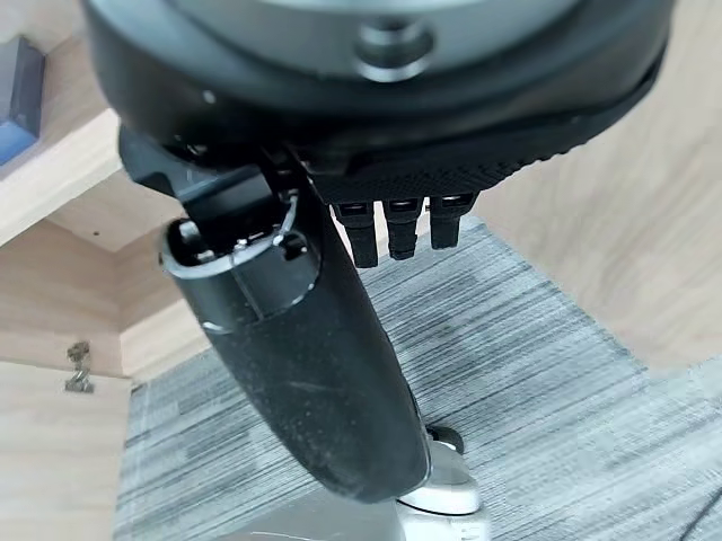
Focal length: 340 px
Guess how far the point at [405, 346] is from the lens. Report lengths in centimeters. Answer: 63.6 centimetres.
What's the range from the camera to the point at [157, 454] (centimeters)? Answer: 70.0 centimetres.
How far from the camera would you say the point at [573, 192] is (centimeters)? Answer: 38.2 centimetres.
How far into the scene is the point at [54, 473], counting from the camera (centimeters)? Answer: 55.0 centimetres.
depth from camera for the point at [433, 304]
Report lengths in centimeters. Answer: 64.8 centimetres.
